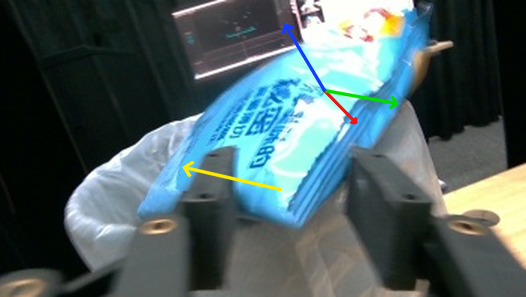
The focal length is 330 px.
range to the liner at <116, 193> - 0.8 feet.
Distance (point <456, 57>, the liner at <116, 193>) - 9.0 feet.
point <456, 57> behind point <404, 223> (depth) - 7.7 feet.
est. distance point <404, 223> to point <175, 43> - 6.5 feet.
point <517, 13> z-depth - 4.2 feet.
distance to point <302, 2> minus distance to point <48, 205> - 2.3 feet.
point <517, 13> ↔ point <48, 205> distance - 6.2 feet.
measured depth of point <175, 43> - 6.2 feet.
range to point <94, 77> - 4.0 feet.
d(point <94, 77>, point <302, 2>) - 3.9 feet.
